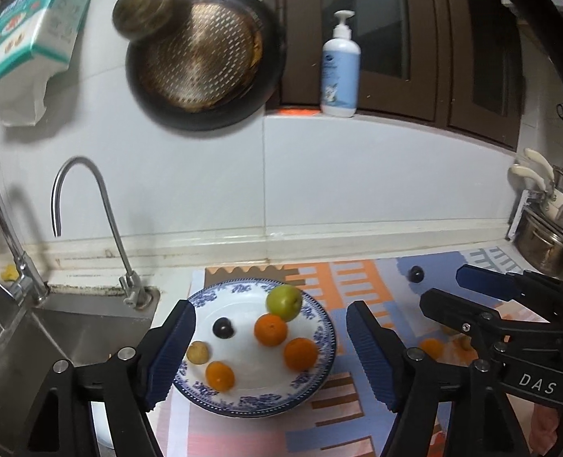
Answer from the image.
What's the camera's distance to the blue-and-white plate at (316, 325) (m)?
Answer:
0.311m
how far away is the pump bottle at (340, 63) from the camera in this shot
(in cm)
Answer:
31.7cm
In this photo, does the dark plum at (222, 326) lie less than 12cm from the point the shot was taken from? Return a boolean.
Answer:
false
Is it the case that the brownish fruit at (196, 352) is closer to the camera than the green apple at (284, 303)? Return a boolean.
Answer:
true
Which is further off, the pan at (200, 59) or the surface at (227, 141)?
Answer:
the surface at (227, 141)
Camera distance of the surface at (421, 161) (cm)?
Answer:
40.9cm
